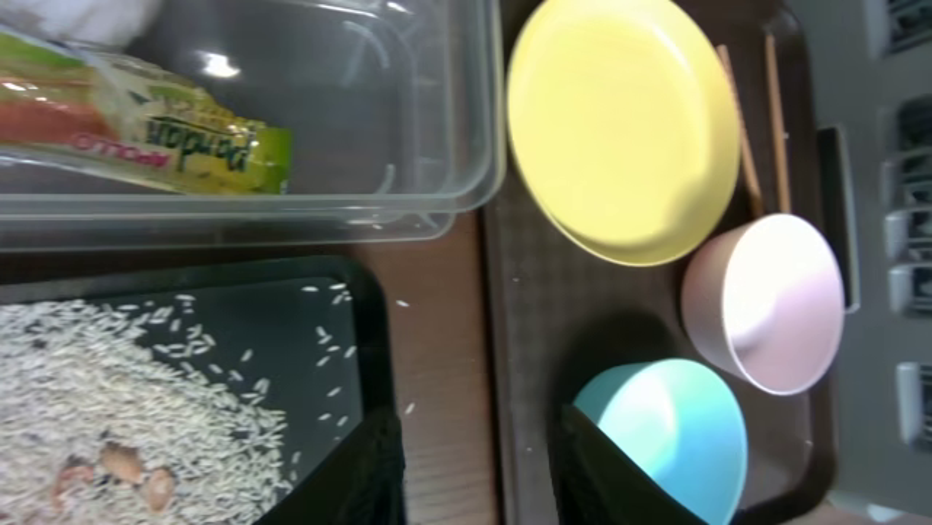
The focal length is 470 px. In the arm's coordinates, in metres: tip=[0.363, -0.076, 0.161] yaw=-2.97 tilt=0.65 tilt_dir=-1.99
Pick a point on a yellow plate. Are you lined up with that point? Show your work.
Yellow plate: pixel (622, 111)
Where the gripper would land if lowered straight down: (343, 346)
Gap right in the image ≈ 0.182 m
Gap up in the image ≈ 0.154 m
Image right, in the arm's axes = (cos(yaw), sin(yaw)) = (cos(-2.97), sin(-2.97)) = (-0.985, -0.171)
Image up, in the arm's axes = (-sin(yaw), cos(yaw)) = (0.171, -0.985)
Move = gap right × image right + gap up × image up = 0.182 × (-0.985, -0.171) + 0.154 × (0.171, -0.985) = (-0.153, -0.183) m
Goal = tip + move = (0.363, -0.076) + (-0.153, -0.183) = (0.210, -0.259) m
Distance to move = √((-0.153)² + (-0.183)²) = 0.239 m
Lined up (within 0.02 m)? 0.239 ≥ 0.02, so no
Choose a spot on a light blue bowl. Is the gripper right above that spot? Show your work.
Light blue bowl: pixel (661, 406)
Where the gripper would land if lowered straight down: (343, 346)
Gap right in the image ≈ 0.209 m
Gap up in the image ≈ -0.045 m
Image right, in the arm's axes = (cos(yaw), sin(yaw)) = (cos(-2.97), sin(-2.97)) = (-0.985, -0.171)
Image up, in the arm's axes = (-sin(yaw), cos(yaw)) = (0.171, -0.985)
Move = gap right × image right + gap up × image up = 0.209 × (-0.985, -0.171) + (-0.045) × (0.171, -0.985) = (-0.214, 0.009) m
Goal = tip + move = (0.363, -0.076) + (-0.214, 0.009) = (0.149, -0.067) m
Distance to move = √((-0.214)² + 0.009²) = 0.214 m
Lined up (within 0.02 m)? 0.214 ≥ 0.02, so no
